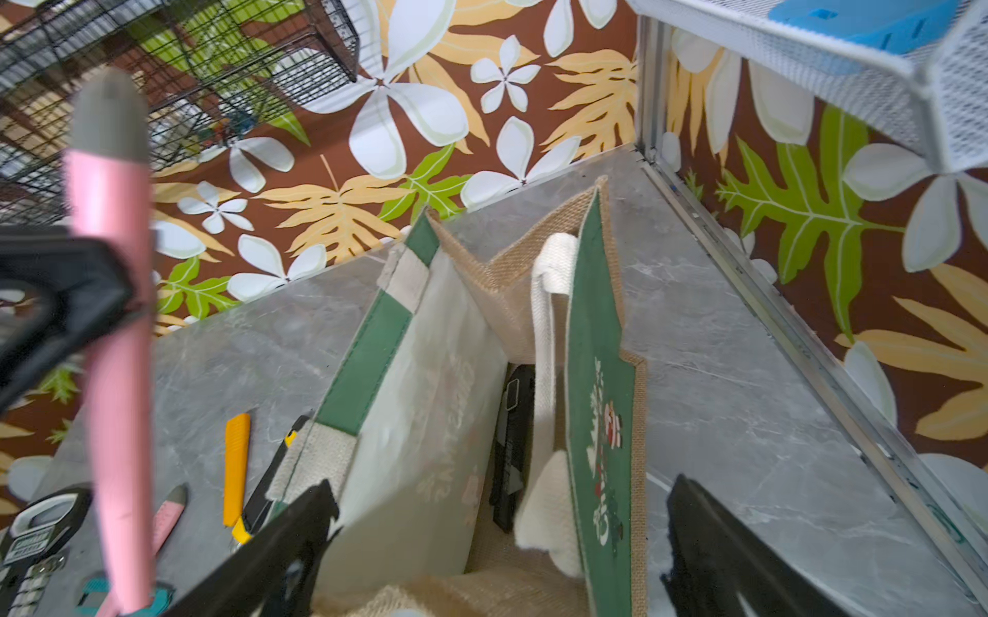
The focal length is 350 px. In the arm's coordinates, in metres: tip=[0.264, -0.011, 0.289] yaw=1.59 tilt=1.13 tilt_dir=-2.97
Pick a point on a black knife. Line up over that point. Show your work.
Black knife: at (513, 437)
Going straight down, the gripper lands at: (526, 524)
Offset right in the picture: about -0.059 m
Offset up in the picture: about 0.101 m
Picture right, in the arm's axes = (cos(yaw), sin(yaw)) = (cos(1.59), sin(1.59)) = (-0.019, 1.000)
Picture up, in the arm's axes = (-sin(yaw), cos(yaw)) = (-1.000, -0.019)
Move = offset right * picture right + offset up * picture up = -0.059 * (-0.019, 1.000) + 0.101 * (-1.000, -0.019) = (-0.100, -0.061) m
Goal = tip + move = (0.264, -0.011) + (-0.100, -0.061) = (0.164, -0.072) m
Length of the move = sqrt((-0.100)^2 + (-0.061)^2) = 0.117 m
Lined up already (within 0.02 m)? 0.117 >= 0.02, so no
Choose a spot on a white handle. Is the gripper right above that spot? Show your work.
White handle: at (546, 342)
Going straight down, the gripper lands at: (526, 524)
Offset right in the picture: about 0.012 m
Offset up in the picture: about 0.074 m
Picture right, in the arm's axes = (cos(yaw), sin(yaw)) = (cos(1.59), sin(1.59)) = (-0.019, 1.000)
Picture up, in the arm's axes = (-sin(yaw), cos(yaw)) = (-1.000, -0.019)
Move = offset right * picture right + offset up * picture up = 0.012 * (-0.019, 1.000) + 0.074 * (-1.000, -0.019) = (-0.074, 0.011) m
Goal = tip + move = (0.264, -0.011) + (-0.074, 0.011) = (0.190, 0.000) m
Length of the move = sqrt((-0.074)^2 + 0.011^2) = 0.075 m
Lined up (within 0.02 m)? 0.075 >= 0.02, so no
